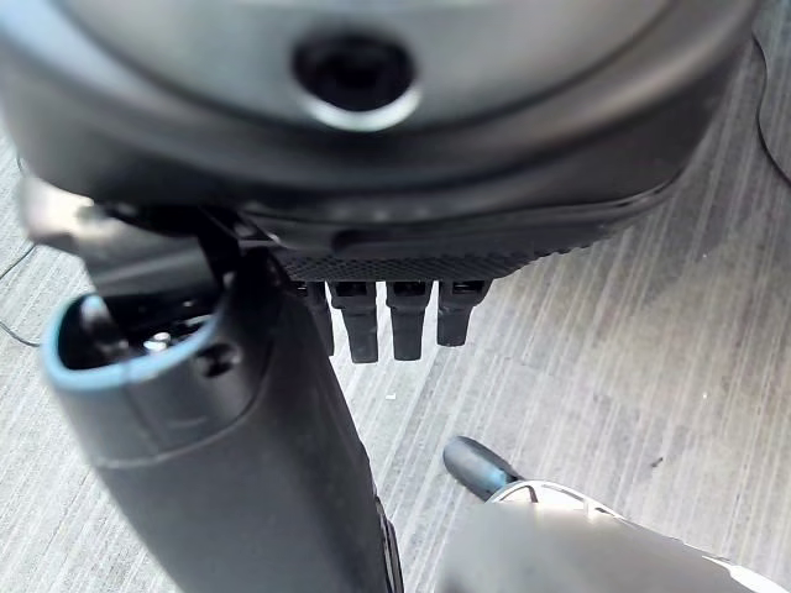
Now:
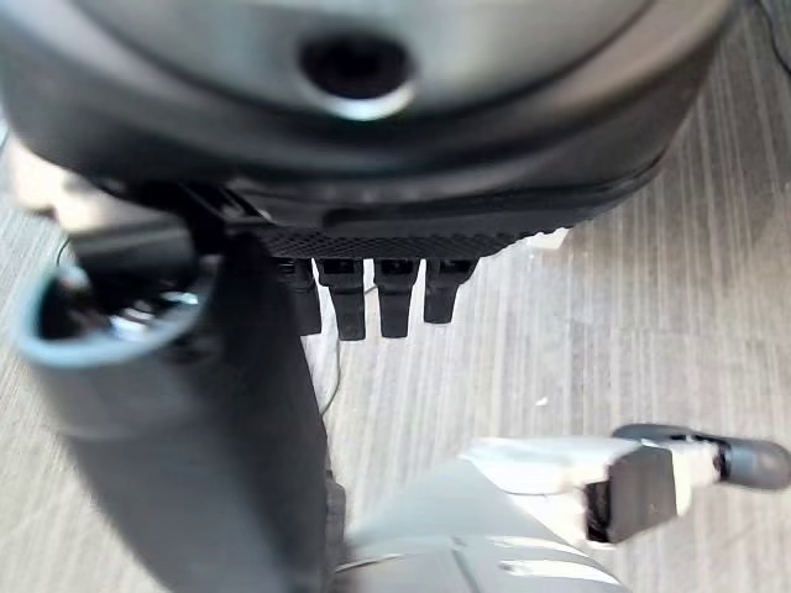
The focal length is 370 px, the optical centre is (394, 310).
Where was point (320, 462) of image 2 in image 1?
on the gripper
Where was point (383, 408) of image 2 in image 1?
hidden
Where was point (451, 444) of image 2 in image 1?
hidden
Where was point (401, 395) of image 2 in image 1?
hidden
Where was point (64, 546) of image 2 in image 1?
out of view
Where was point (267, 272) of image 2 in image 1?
on the gripper
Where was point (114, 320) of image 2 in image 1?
moved
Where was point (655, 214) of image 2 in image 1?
hidden
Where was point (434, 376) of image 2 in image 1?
hidden
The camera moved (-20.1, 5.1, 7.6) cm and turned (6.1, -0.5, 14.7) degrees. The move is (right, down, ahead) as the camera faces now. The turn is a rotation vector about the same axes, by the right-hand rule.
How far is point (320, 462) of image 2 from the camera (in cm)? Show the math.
In image 1: it moves with the camera, so can't triangulate
Depth by eye: about 7.9 cm
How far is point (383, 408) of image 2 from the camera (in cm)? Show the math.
In image 1: hidden, so can't triangulate
Depth by eye: about 65.4 cm
